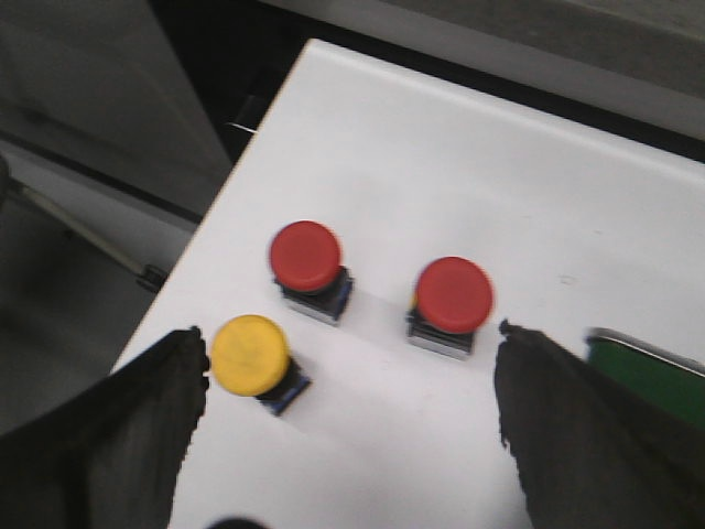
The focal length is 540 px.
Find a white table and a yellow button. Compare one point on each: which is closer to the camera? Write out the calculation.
White table: pixel (463, 166), depth ≈ 37.5 cm
Yellow button: pixel (250, 353), depth ≈ 25.4 cm
Comparison: 25.4 < 37.5
Closer to the camera: yellow button
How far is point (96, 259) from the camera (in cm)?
117.2
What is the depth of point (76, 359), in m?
1.08
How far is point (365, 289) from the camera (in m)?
0.34
